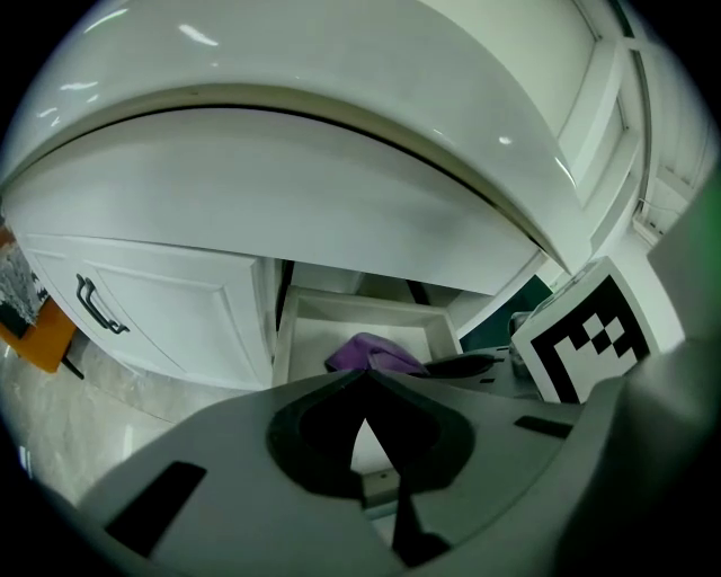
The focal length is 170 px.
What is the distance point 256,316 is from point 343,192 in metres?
0.14

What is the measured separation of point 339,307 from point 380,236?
127mm

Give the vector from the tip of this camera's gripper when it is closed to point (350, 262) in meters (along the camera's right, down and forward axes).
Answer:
(-0.017, -0.073, 0.017)

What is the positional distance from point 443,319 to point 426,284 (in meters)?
0.10

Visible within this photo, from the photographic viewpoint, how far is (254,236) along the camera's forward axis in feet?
0.32

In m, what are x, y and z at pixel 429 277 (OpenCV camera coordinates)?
(0.064, -0.009, 0.156)

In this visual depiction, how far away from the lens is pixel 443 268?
5.87 inches

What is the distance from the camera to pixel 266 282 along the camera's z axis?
141 mm

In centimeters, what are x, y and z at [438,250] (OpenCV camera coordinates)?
(6.3, -3.0, 13.3)

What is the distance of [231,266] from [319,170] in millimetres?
93

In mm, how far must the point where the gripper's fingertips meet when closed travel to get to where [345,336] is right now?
137

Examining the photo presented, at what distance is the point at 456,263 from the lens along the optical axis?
146 mm

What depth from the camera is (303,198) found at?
87 mm

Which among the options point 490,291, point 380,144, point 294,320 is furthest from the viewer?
point 490,291

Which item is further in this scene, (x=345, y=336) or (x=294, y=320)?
(x=345, y=336)

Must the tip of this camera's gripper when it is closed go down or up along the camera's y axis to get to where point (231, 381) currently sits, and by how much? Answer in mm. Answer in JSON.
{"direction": "down", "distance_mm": 174}

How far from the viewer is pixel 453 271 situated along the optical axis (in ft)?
0.51

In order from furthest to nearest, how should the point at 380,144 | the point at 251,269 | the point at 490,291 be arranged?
1. the point at 490,291
2. the point at 251,269
3. the point at 380,144

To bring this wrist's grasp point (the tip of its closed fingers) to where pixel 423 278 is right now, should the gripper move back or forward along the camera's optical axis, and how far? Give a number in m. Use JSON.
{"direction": "forward", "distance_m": 0.046}

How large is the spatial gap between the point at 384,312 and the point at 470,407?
193 mm

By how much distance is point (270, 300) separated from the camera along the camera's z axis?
163mm

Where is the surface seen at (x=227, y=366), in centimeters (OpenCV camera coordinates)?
(-25.2, 14.8, 24.9)

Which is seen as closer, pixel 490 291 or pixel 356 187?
pixel 356 187

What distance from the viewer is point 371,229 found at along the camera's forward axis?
110 millimetres

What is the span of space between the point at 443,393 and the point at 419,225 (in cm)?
10.3

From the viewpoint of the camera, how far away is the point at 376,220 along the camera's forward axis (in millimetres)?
105

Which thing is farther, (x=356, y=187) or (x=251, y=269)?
(x=251, y=269)
